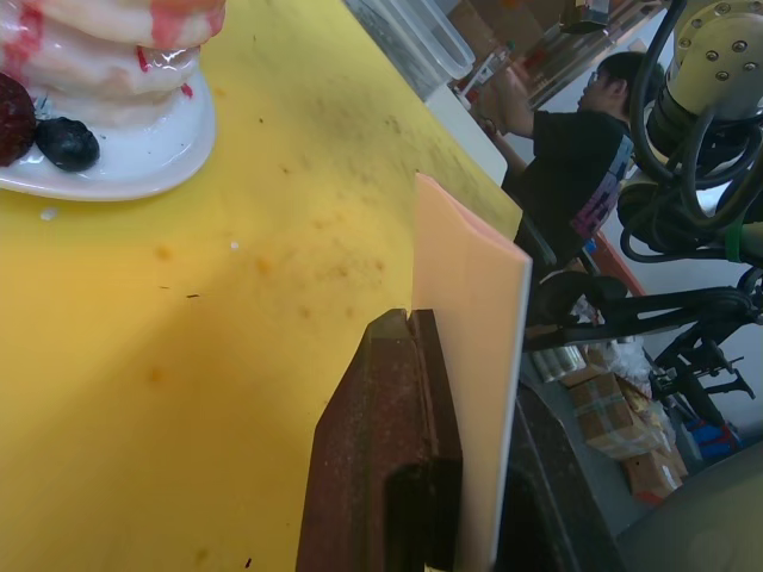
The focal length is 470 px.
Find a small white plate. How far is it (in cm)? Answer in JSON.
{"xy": [144, 161], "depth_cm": 14.1}
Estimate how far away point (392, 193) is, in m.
0.283
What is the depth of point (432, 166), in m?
0.357
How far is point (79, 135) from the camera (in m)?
0.119
